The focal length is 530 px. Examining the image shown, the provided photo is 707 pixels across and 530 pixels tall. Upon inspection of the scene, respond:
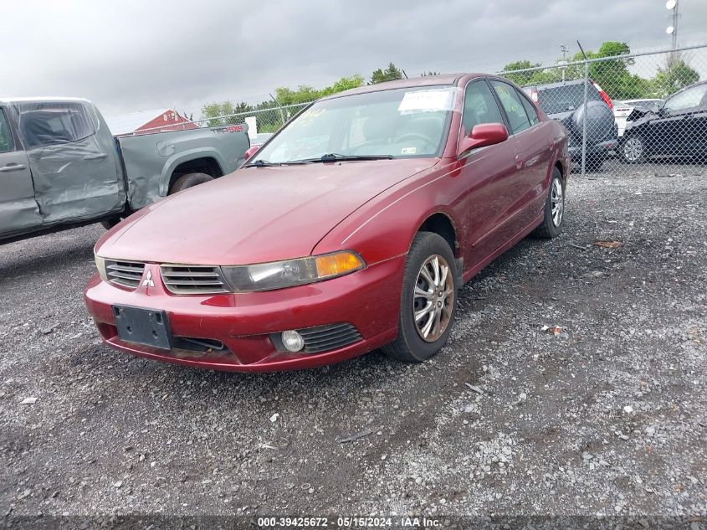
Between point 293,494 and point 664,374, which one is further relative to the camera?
point 664,374

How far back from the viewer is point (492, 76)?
429 cm

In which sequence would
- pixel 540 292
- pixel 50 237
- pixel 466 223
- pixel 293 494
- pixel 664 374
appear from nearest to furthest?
pixel 293 494 → pixel 664 374 → pixel 466 223 → pixel 540 292 → pixel 50 237

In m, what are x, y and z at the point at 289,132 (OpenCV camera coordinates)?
(-0.50, -1.02, 4.10)

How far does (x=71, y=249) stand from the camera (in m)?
7.11

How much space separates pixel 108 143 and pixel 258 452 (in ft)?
16.2

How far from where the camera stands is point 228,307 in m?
2.36

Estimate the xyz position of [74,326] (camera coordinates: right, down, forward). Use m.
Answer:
(-2.14, 0.47, 4.07)

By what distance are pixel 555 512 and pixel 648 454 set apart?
53 cm

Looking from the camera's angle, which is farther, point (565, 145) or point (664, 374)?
point (565, 145)

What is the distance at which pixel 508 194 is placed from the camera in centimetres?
379

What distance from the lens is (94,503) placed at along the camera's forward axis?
2145 millimetres

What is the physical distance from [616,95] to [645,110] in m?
2.52

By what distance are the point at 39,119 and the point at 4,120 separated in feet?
1.07

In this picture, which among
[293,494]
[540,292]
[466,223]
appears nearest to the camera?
[293,494]

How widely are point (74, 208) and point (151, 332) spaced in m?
3.96

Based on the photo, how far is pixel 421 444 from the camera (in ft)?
7.56

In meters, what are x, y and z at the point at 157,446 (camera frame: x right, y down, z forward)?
(-0.92, 0.85, 2.48)

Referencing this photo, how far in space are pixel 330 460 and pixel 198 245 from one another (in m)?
1.14

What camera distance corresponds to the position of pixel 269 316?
7.63 feet

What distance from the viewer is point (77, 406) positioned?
2896 millimetres

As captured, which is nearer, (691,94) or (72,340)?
(72,340)

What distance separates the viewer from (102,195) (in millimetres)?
5980
